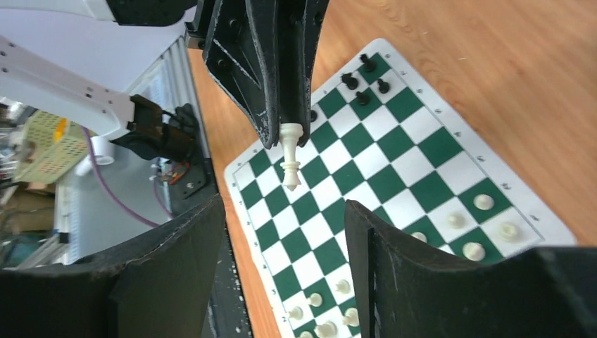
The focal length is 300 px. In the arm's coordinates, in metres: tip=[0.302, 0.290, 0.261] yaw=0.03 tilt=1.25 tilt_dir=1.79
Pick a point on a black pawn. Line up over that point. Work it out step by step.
Black pawn: pixel (349, 79)
Going straight down, the gripper lands at: (400, 240)
Gap right in the image ≈ -0.038 m
Gap up in the image ≈ 0.218 m
Image right, in the arm's axes = (cos(yaw), sin(yaw)) = (cos(0.03), sin(0.03)) = (1.000, 0.030)
Image up, in the arm's axes = (-sin(yaw), cos(yaw)) = (-0.030, 1.000)
Move = gap right × image right + gap up × image up = -0.038 × (1.000, 0.030) + 0.218 × (-0.030, 1.000) = (-0.045, 0.217) m
New position = tip + move = (0.302, 0.290) + (-0.045, 0.217) = (0.257, 0.507) m
Distance to move = √((-0.045)² + 0.217²) = 0.222 m
Lined up to begin with (within 0.02 m)? 0.222 ≥ 0.02, so no
